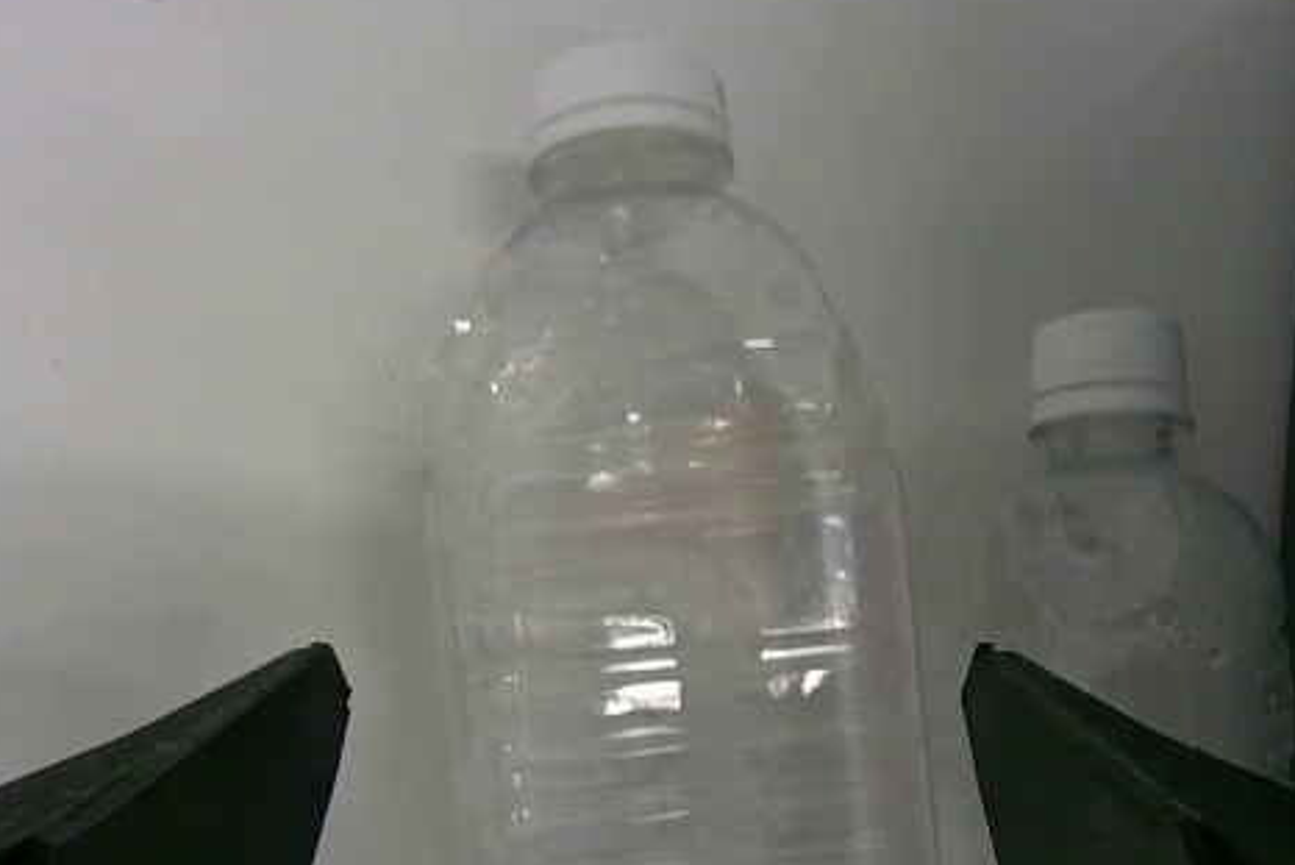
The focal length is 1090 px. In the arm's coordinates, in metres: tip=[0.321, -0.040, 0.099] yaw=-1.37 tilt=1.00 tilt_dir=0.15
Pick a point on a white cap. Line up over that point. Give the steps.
White cap: at (612, 84)
Spot straight below the gripper: (641, 675)
Error right in the image ≈ -0.006 m
Error up in the image ≈ 0.107 m
Image right, in the arm's axes = (cos(yaw), sin(yaw)) = (cos(-1.37), sin(-1.37)) = (0.199, -0.980)
Image up, in the arm's axes = (-sin(yaw), cos(yaw)) = (0.980, 0.199)
Move = error right · image right + error up · image up = -0.006 · (0.199, -0.980) + 0.107 · (0.980, 0.199) = (0.104, 0.027) m
New position = tip + move = (0.321, -0.040) + (0.104, 0.027) = (0.425, -0.013) m
Length of the move = √(0.104² + 0.027²) = 0.107 m
Already lined up (within 0.02 m)? 0.107 ≥ 0.02, so no
